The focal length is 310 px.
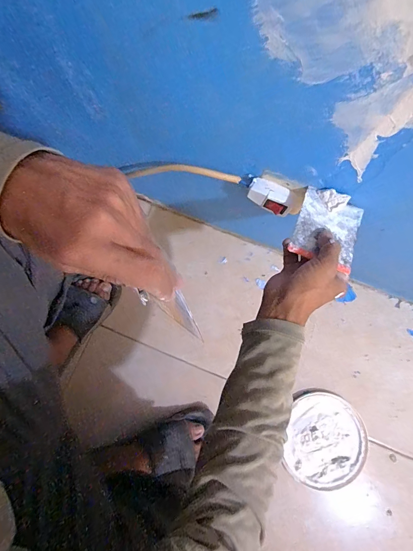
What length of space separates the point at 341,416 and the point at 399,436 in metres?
0.130

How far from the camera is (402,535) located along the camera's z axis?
1.932ft

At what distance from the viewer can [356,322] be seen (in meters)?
0.676

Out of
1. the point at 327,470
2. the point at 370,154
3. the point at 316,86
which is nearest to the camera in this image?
the point at 316,86

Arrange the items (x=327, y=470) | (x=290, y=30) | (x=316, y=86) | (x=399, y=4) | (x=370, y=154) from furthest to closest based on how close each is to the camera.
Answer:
(x=327, y=470) → (x=370, y=154) → (x=316, y=86) → (x=290, y=30) → (x=399, y=4)

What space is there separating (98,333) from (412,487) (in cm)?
71.0

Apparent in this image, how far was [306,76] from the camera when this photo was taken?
0.265 m

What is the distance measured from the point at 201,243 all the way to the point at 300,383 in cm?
37.0

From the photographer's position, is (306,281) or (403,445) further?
(403,445)

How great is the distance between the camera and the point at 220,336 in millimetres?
659

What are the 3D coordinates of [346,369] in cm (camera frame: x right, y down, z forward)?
(29.7, 19.9, 65.6)

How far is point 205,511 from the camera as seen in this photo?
0.924 ft

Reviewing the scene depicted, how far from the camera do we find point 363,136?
0.302 meters

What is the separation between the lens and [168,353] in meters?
0.664

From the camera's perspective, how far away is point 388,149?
30.5 centimetres

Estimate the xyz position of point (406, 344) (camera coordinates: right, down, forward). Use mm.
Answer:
(431, 149, 670)

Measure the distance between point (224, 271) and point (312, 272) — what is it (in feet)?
1.160

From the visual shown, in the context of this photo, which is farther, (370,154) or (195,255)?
(195,255)

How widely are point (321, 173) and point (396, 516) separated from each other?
0.674 m

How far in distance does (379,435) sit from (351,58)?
67.9cm

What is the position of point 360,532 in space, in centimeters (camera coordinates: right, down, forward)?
(29.6, 49.5, 59.8)

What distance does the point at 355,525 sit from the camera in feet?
1.977

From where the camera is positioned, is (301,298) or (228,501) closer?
(228,501)
